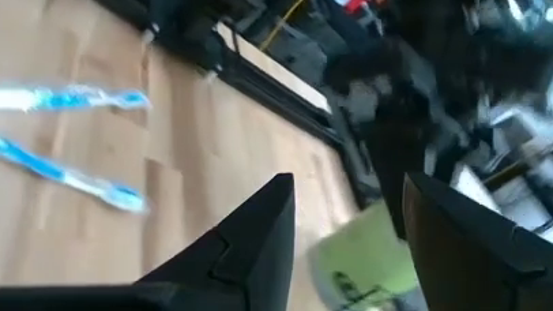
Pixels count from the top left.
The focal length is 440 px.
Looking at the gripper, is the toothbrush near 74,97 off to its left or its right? Left.
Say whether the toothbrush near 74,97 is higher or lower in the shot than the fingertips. Higher.
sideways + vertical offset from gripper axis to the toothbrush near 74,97 9.5 inches to the left; 3.1 inches down.
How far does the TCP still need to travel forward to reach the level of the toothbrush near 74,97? 11.9 inches.
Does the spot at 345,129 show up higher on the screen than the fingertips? Yes.
